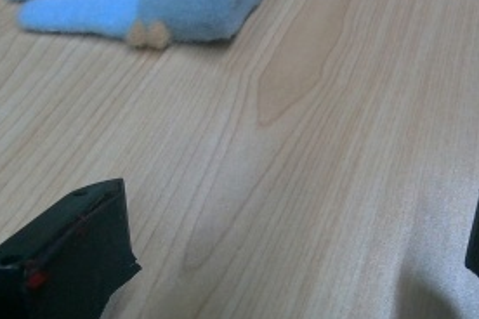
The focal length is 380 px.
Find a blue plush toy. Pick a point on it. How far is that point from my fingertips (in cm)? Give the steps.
Where the fingertips would meet: pixel (295, 210), depth ≈ 11.4 cm
Blue plush toy: pixel (150, 11), depth ≈ 15.6 cm
Forward = object depth - fingertip depth = 15.6 - 11.4 = 4.2 cm
Right of the fingertips ≈ -5.7 cm
Down from the fingertips ≈ -8.0 cm
Total distance = √(forward² + right² + down²) = √(4.2² + (-5.7)² + (-8.0)²) = 10.7 cm
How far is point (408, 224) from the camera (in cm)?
11.6
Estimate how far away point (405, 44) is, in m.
0.160
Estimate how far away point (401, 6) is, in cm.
17.5
